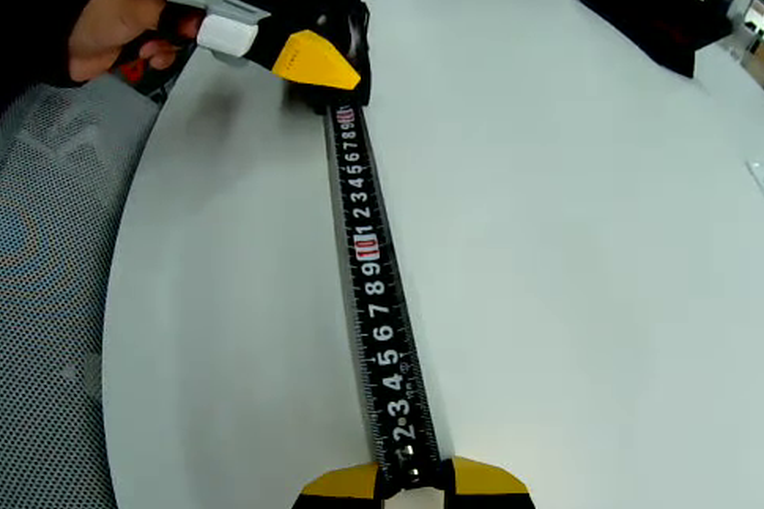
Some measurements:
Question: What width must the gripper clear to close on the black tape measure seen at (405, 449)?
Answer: 2.2 centimetres

